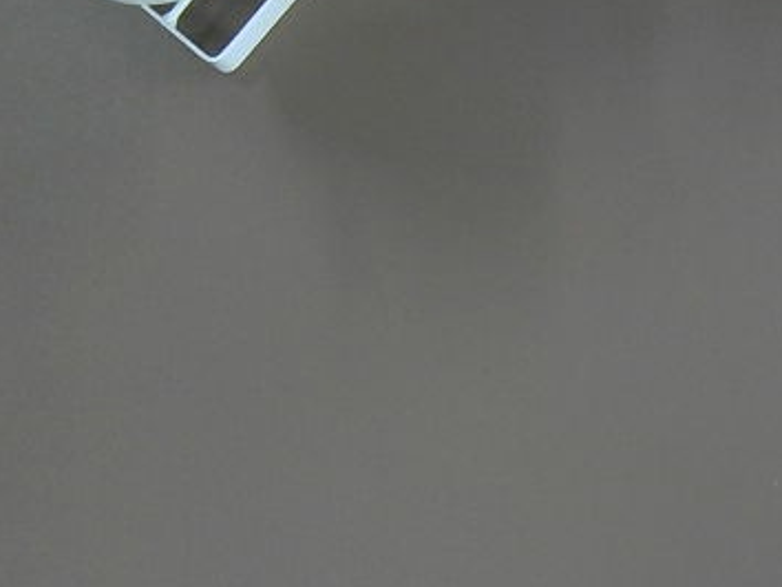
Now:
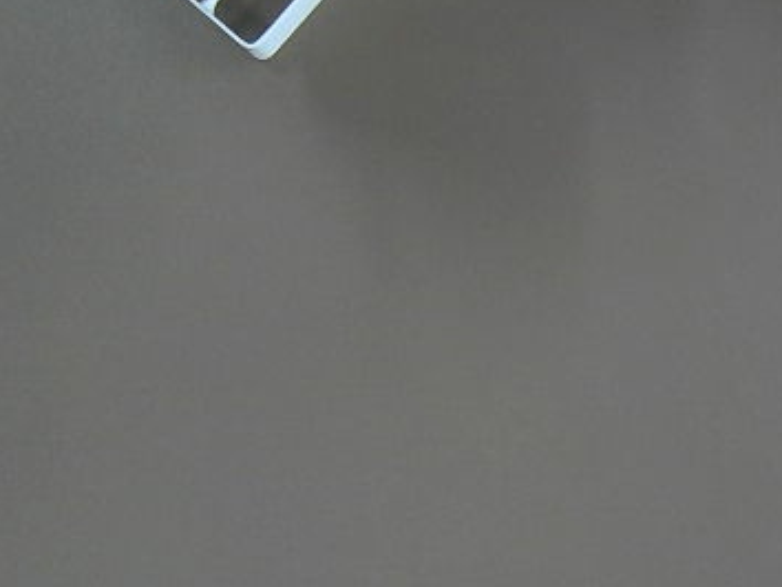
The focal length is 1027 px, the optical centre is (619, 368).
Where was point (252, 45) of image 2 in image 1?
[216, 59]
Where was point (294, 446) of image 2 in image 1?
[263, 464]
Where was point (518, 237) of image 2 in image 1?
[485, 250]
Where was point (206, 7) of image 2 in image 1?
[168, 23]
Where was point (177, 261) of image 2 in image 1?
[144, 278]
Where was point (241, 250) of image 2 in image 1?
[208, 267]
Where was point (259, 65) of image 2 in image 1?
[223, 78]
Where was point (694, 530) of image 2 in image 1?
[666, 544]
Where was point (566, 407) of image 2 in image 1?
[536, 421]
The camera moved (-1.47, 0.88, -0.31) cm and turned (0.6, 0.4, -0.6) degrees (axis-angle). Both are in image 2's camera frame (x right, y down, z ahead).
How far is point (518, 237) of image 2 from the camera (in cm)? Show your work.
In image 1: (485, 250)
Lens distortion: small
Without the rotation = (485, 250) rotated by (-0.6, -0.4, 0.6) degrees = (479, 259)
Parallax in x = 479 - 518 = -39 px
Pixels from centre = 479 - 619 = -140 px
Depth = (focal length · move right - pixels from centre · move ahead) / parallax = (1027 · (-1.47) - (-140) · (-0.31)) / (-39) = (-1509.69 - 43.4) / (-39) = -1553.09 / (-39) = 39.8 cm
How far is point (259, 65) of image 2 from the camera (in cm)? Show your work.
In image 1: (223, 78)
Lens distortion: small
Without the rotation = (223, 78) rotated by (-0.6, -0.4, 0.6) degrees = (219, 85)
Parallax in x = 219 - 259 = -40 px
Pixels from centre = 219 - 619 = -400 px
Depth = (focal length · move right - pixels from centre · move ahead) / parallax = (1027 · (-1.47) - (-400) · (-0.31)) / (-40) = (-1509.69 - 124) / (-40) = -1633.69 / (-40) = 40.8 cm
